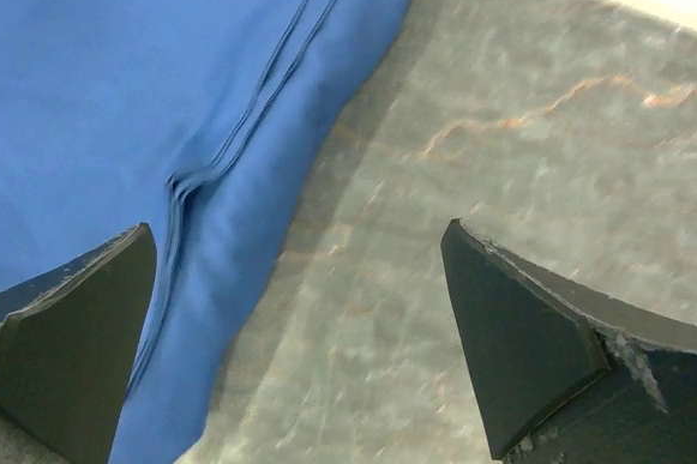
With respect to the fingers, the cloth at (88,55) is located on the left.
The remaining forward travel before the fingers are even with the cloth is 20 cm.
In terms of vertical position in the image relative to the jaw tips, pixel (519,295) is further down.
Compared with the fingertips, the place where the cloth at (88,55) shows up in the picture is higher.
